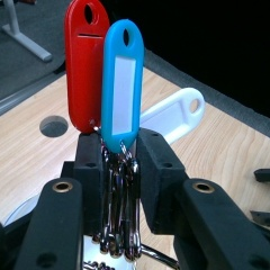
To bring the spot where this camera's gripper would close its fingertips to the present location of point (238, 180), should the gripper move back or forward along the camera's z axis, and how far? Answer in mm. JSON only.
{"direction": "forward", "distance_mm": 306}

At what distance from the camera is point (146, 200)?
0.088m

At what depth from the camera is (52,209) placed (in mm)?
59

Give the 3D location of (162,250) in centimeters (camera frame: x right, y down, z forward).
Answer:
(3.5, 15.1, 32.8)

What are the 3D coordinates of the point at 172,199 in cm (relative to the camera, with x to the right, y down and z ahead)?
(1.2, 2.1, 8.0)

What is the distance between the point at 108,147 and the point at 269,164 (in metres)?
0.427

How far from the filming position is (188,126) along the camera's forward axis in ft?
0.454

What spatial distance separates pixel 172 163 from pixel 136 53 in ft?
0.147

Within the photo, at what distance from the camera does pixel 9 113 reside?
40.8 cm

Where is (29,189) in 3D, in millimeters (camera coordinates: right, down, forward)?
(-153, 80, 337)

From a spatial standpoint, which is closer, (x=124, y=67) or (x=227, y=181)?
(x=124, y=67)

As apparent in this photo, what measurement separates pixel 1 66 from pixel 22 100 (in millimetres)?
324

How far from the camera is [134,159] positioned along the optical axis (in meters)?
0.098

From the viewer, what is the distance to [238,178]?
1.385 ft

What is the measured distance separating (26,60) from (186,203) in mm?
1601

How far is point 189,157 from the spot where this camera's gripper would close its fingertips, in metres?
0.330

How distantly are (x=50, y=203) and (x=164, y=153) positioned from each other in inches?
1.69

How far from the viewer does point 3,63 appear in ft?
4.525

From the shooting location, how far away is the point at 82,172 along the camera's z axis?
0.246 feet

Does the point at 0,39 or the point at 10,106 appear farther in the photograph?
the point at 0,39

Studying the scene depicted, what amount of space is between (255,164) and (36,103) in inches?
15.68

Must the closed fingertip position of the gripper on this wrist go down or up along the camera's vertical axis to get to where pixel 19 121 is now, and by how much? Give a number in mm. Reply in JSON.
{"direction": "up", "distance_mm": 32}

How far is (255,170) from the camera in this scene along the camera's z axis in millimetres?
415

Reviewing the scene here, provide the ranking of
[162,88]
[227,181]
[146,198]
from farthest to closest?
[162,88], [227,181], [146,198]

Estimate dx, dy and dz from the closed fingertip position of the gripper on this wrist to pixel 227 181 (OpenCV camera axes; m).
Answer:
(0.153, 0.066, 0.300)

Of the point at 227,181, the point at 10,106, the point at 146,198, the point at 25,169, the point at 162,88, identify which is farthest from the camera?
the point at 10,106

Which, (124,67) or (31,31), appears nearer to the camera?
(124,67)
